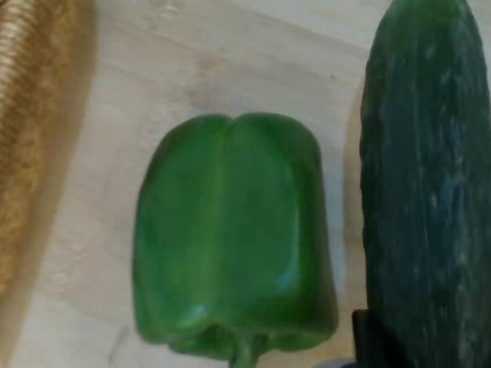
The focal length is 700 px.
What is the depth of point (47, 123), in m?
0.272
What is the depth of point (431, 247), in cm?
15.6
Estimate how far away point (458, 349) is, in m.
0.154
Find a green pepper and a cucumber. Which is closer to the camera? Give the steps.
Green pepper: at (232, 241), depth ≈ 22.1 cm
Cucumber: at (430, 205), depth ≈ 15.7 cm
Comparison: 15.7 < 22.1
Closer to the camera: cucumber
